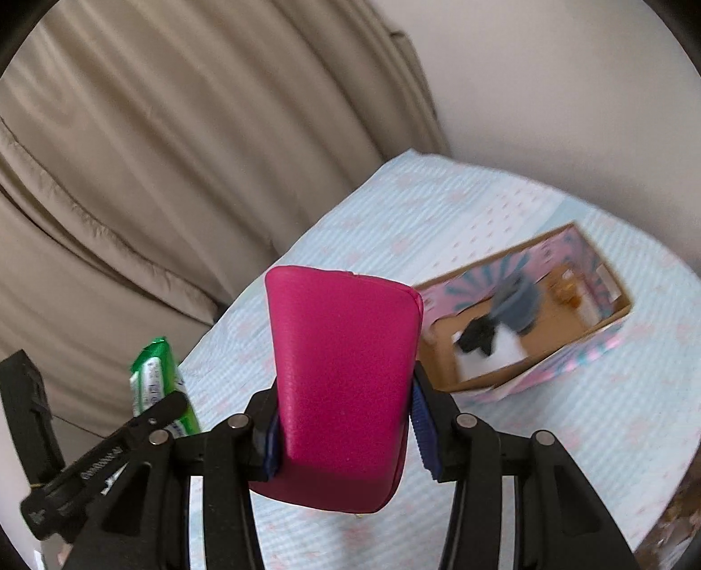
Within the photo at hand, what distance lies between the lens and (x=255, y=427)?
7.5 cm

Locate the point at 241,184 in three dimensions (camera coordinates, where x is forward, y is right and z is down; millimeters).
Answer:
(752, -326, -305)

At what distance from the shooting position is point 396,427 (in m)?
0.090

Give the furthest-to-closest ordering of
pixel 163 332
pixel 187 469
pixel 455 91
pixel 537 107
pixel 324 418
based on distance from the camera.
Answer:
pixel 163 332, pixel 455 91, pixel 537 107, pixel 324 418, pixel 187 469

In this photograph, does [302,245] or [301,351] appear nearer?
[301,351]

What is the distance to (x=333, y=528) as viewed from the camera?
32.4cm

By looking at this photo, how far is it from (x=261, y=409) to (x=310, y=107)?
0.866 meters

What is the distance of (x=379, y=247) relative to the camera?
0.648 m

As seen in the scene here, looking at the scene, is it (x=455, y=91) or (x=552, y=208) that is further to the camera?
(x=455, y=91)

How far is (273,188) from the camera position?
816 millimetres

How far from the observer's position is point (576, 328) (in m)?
0.313

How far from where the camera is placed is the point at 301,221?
0.926 m

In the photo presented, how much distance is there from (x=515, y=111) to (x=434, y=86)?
294 mm

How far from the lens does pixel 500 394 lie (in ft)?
0.926

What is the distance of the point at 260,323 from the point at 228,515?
0.700 m

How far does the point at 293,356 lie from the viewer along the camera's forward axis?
0.091 m

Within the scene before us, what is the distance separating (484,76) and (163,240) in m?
1.063

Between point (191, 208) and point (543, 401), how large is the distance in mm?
937

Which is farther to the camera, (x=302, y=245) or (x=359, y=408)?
(x=302, y=245)

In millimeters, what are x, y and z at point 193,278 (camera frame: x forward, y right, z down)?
(842, -538, -27)

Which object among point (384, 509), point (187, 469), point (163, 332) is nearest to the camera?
point (187, 469)

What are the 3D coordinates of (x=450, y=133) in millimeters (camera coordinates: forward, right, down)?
(828, 353, -540)
